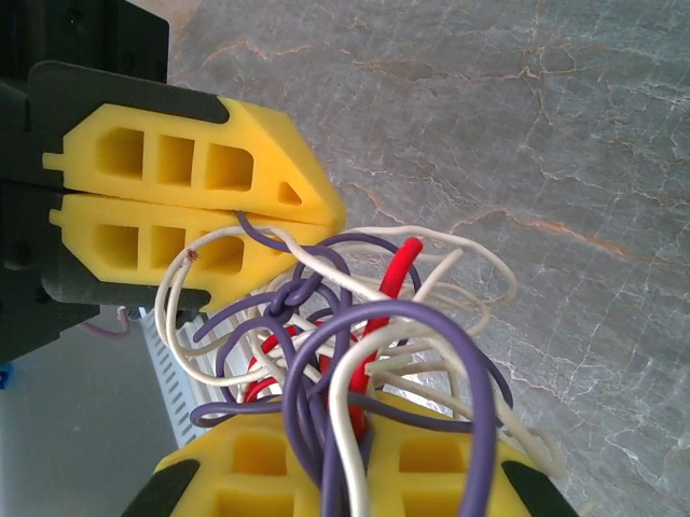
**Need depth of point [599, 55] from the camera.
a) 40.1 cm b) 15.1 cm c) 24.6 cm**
c

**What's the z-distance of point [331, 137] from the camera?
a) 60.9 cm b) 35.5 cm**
b

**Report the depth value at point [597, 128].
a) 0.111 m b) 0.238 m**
b

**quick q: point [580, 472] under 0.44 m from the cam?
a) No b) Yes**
b

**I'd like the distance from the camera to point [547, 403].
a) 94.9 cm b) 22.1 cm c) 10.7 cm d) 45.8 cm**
b

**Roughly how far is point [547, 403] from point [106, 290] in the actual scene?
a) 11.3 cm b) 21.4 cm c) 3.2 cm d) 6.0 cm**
b

